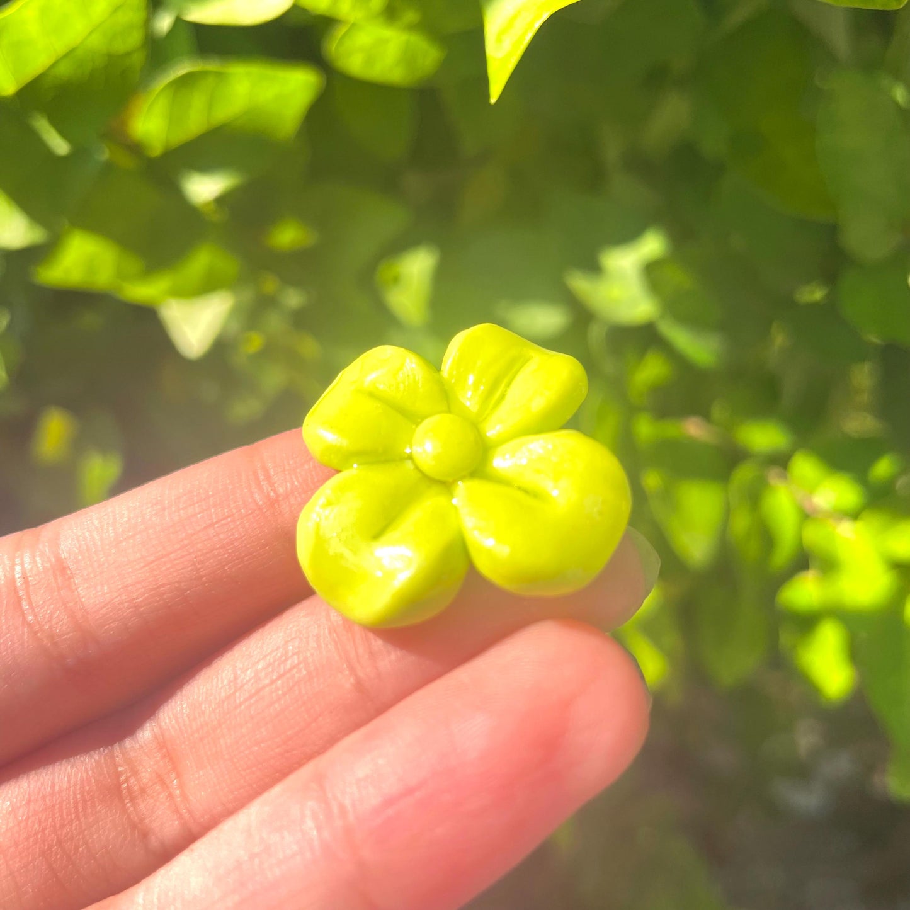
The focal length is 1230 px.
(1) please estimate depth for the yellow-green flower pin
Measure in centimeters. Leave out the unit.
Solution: 12.1
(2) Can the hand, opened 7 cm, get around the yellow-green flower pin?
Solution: Yes
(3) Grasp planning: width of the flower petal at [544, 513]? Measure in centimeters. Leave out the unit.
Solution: 1.6
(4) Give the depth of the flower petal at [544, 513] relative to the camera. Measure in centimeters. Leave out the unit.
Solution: 11.5
